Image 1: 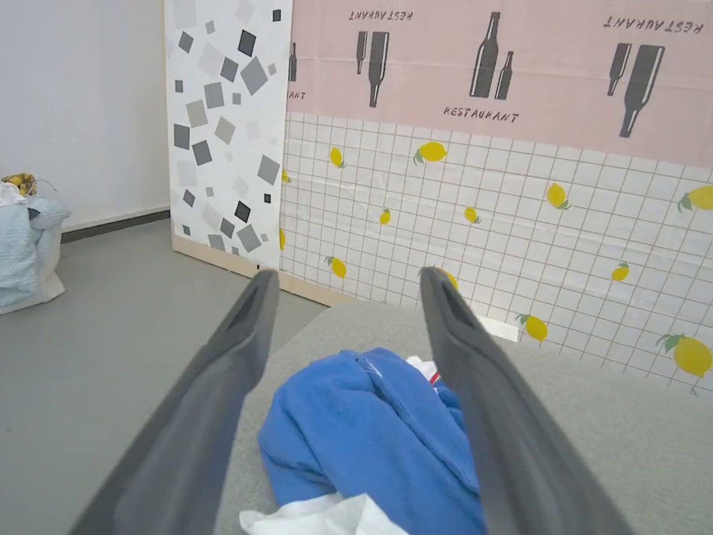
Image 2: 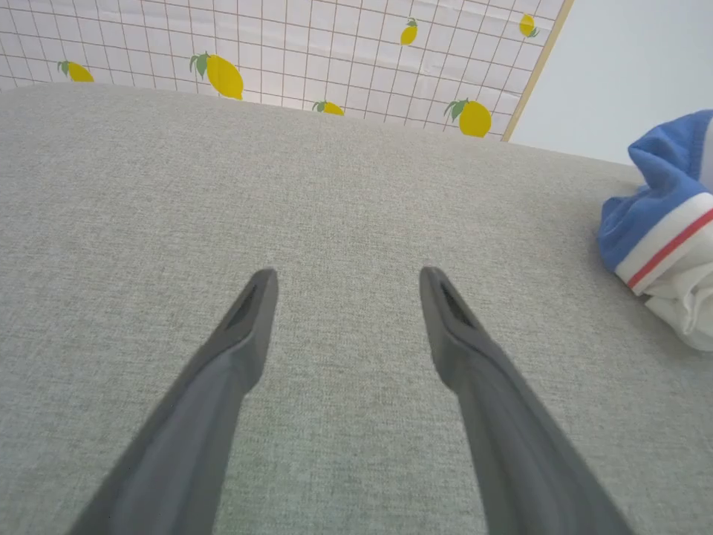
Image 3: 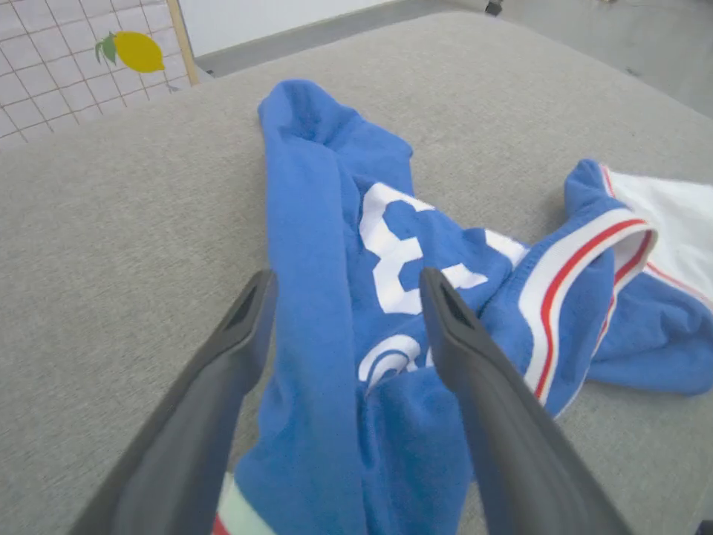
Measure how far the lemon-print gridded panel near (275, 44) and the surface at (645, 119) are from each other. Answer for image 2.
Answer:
My estimate is 876 millimetres.
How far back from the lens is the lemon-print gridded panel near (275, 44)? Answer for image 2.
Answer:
715 millimetres.
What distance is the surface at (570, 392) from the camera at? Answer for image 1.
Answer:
417 millimetres, roughly.
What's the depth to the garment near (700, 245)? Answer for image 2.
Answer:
Looks like 179 millimetres.
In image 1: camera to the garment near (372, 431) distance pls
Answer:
Roughly 270 millimetres.
